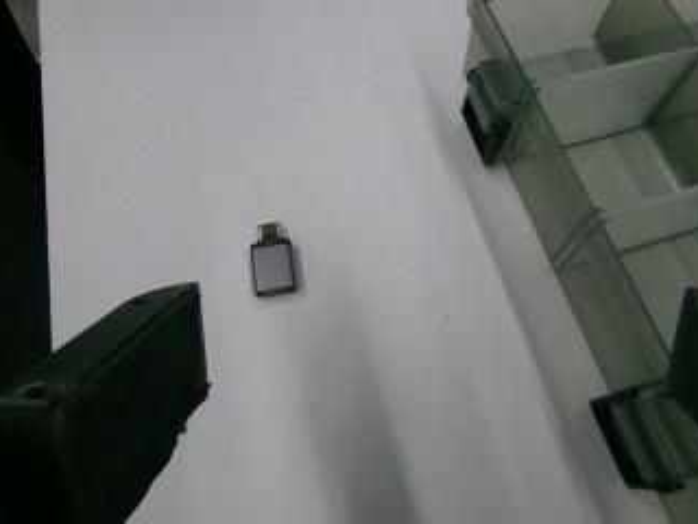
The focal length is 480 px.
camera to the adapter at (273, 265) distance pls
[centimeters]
16.8 cm
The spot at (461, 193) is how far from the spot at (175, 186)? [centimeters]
11.1 cm
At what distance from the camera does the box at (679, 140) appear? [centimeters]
16.8 cm
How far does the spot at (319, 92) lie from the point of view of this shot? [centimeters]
20.4 cm
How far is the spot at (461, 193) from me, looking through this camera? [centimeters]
18.2 cm
